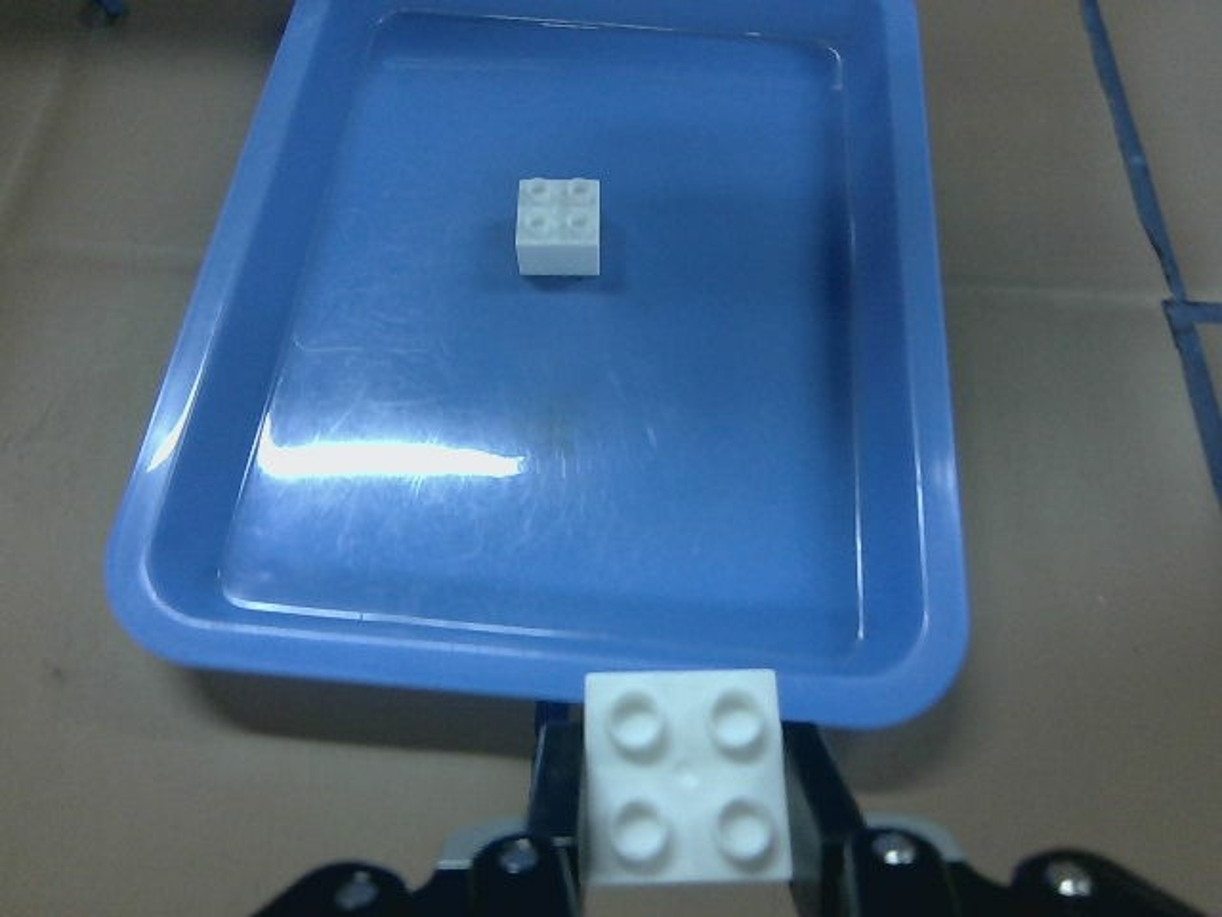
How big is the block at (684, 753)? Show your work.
Actual size: about 3.1 cm
Opposite edges: (683, 673), (687, 881)
Size in pixels = sqrt((687 - 683)^2 + (881 - 673)^2) = 208 px
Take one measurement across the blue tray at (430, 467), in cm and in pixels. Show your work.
Actual size: about 26.4 cm
Opposite edges: (172, 362), (946, 362)
Size in pixels = 946 - 172 = 774 px
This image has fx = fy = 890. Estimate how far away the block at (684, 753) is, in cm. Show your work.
Distance = focal length * actual size / size in pixels = 890 * 3.1 / 208 = 13.3 cm
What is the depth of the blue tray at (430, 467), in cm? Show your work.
Distance = focal length * actual size / size in pixels = 890 * 26.4 / 774 = 30.4 cm
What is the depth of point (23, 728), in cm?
27.9
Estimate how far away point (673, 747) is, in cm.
14.2
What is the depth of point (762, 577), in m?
0.301
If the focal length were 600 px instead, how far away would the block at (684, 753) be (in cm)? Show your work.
Distance = focal length * actual size / size in pixels = 600 * 3.1 / 208 = 8.9 cm
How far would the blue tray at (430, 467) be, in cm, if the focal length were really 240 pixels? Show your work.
Distance = focal length * actual size / size in pixels = 240 * 26.4 / 774 = 8.2 cm
